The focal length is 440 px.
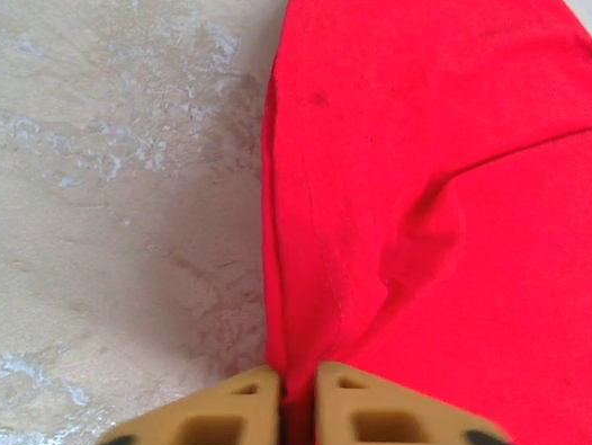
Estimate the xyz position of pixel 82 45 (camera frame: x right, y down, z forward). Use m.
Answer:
(-0.101, -0.083, 0.204)

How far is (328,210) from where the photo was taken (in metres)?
0.228

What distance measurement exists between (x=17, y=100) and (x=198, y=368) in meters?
0.146

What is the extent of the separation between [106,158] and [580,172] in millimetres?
331

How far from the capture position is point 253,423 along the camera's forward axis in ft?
0.222

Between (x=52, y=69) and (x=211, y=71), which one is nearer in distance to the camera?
(x=52, y=69)

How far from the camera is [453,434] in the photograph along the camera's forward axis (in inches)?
2.48

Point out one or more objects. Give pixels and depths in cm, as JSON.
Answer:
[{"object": "cloth", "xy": [442, 214], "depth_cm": 26.7}]

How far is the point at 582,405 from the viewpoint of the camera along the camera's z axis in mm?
298

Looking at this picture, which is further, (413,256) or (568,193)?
(568,193)

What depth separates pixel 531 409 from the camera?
0.279m

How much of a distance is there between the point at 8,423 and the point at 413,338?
0.649 ft

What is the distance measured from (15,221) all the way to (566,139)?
362mm

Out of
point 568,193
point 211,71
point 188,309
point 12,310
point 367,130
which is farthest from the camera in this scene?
point 568,193

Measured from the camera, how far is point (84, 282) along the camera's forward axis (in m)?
0.192

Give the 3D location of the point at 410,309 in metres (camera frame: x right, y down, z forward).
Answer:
(0.064, 0.049, 0.248)

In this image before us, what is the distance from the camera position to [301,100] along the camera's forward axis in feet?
0.788

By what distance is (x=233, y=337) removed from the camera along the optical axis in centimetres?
21.8
